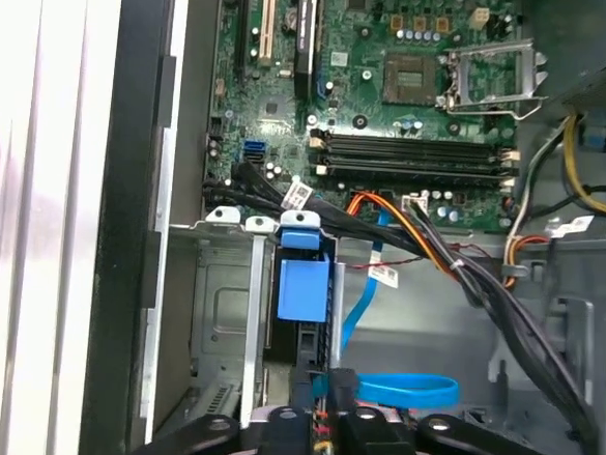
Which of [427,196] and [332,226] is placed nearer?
[332,226]

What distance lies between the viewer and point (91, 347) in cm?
16.0

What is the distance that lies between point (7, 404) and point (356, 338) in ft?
0.947

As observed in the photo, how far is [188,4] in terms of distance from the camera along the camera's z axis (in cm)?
17.8

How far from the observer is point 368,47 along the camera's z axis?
13.17 inches

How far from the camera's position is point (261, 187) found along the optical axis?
267 mm

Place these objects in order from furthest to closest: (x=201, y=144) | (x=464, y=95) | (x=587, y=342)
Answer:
(x=464, y=95), (x=201, y=144), (x=587, y=342)

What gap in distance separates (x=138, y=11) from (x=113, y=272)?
109 millimetres

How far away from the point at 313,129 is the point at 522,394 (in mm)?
252

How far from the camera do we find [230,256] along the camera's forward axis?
33.3cm

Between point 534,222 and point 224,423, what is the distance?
0.311 meters

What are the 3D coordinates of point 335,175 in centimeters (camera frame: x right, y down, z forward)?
(2.5, -4.0, 32.0)

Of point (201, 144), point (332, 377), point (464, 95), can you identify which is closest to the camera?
point (332, 377)

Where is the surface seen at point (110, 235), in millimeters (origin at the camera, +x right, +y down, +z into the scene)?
(-78, 3, 163)

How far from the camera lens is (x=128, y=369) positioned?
160 millimetres

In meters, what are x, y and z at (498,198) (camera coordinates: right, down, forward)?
(0.155, -0.023, 0.328)

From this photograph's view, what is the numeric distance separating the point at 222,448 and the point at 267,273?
9.4cm

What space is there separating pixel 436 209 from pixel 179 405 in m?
0.237

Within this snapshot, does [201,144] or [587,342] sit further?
[201,144]

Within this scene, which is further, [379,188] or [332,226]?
[379,188]

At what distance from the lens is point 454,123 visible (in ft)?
1.082

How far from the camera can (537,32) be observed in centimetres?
32.2

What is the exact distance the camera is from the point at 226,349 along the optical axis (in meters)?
0.328
